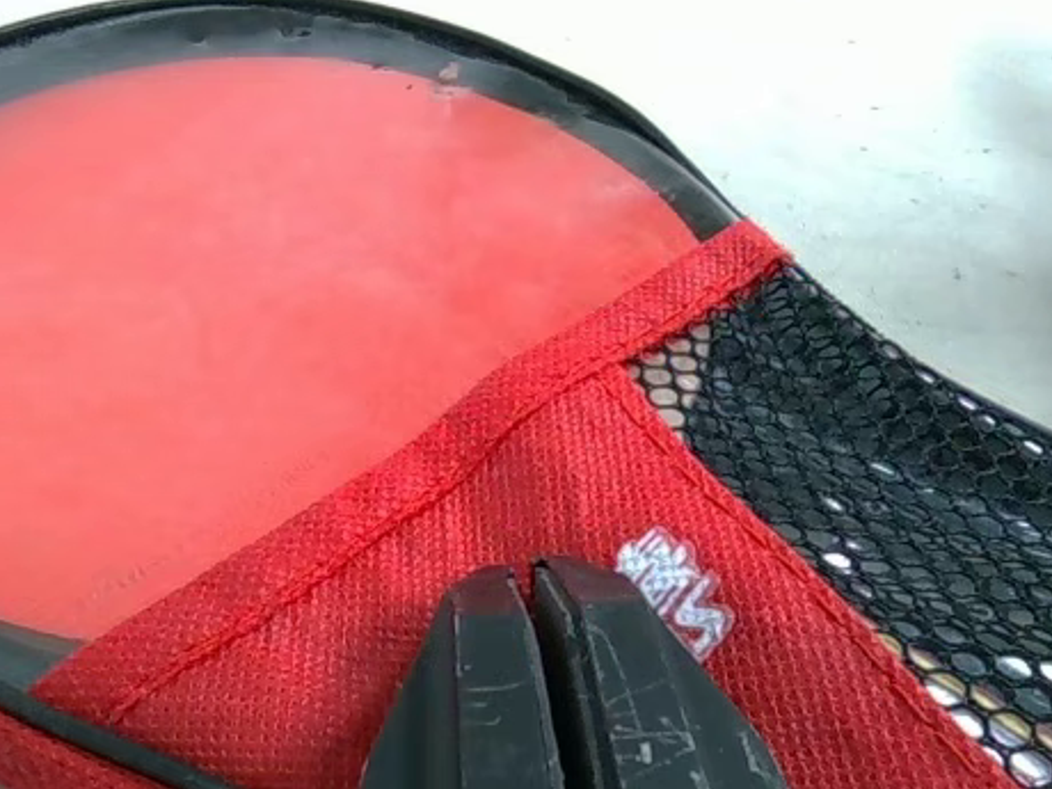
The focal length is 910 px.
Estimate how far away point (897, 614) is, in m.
0.106
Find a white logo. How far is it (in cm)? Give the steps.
Location: (659, 566)
Endpoints: (638, 540), (723, 635)
Apparent size = √((723 − 638)² + (635 − 540)²) = 127 px
Real size ≈ 1.5 cm
Distance = focal length × real size / apparent size = 910 × 1.5 / 127 = 10.7 cm
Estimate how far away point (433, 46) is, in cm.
18.7
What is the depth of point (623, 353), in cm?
12.8
